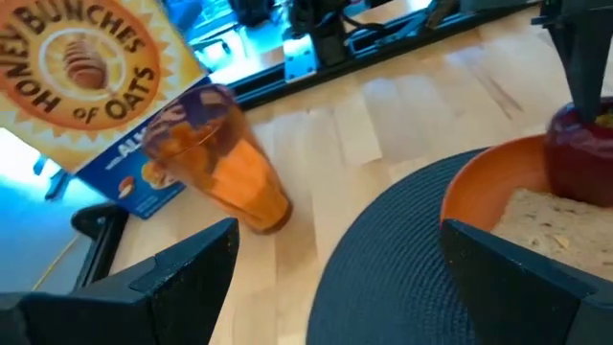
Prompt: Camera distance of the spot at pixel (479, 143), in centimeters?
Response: 32.7 cm

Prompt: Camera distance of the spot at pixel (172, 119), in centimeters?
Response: 29.0 cm

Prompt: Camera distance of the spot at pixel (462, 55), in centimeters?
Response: 41.9 cm

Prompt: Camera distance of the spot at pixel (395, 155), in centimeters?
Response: 35.5 cm

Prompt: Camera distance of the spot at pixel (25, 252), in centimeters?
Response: 202.7 cm

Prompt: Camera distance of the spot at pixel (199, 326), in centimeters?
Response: 7.9 cm

